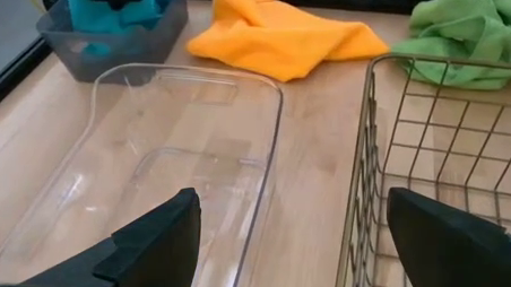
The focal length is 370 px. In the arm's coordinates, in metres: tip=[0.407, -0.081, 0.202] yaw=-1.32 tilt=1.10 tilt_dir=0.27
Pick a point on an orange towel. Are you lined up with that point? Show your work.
Orange towel: pixel (267, 38)
Going straight down, the gripper lands: below the image
Gap right in the image ≈ -0.007 m
Gap up in the image ≈ 0.340 m
Image right, in the arm's axes = (cos(yaw), sin(yaw)) = (cos(-1.32), sin(-1.32)) = (0.248, -0.969)
Image up, in the arm's axes = (-sin(yaw), cos(yaw)) = (0.969, 0.248)
Move = gap right · image right + gap up · image up = -0.007 · (0.248, -0.969) + 0.340 · (0.969, 0.248) = (0.328, 0.091) m
New position = tip + move = (0.407, -0.081) + (0.328, 0.091) = (0.735, 0.010) m
Distance to move = √(0.328² + 0.091²) = 0.340 m
Lined up (within 0.02 m)? 0.340 ≥ 0.02, so no
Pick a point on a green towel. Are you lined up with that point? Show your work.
Green towel: pixel (485, 24)
Going straight down, the gripper lands: below the image
Gap right in the image ≈ 0.216 m
Gap up in the image ≈ 0.284 m
Image right, in the arm's axes = (cos(yaw), sin(yaw)) = (cos(-1.32), sin(-1.32)) = (0.248, -0.969)
Image up, in the arm's axes = (-sin(yaw), cos(yaw)) = (0.969, 0.248)
Move = gap right · image right + gap up · image up = 0.216 · (0.248, -0.969) + 0.284 · (0.969, 0.248) = (0.329, -0.139) m
New position = tip + move = (0.407, -0.081) + (0.329, -0.139) = (0.736, -0.220) m
Distance to move = √(0.329² + (-0.139)²) = 0.357 m
Lined up (within 0.02 m)? 0.357 ≥ 0.02, so no
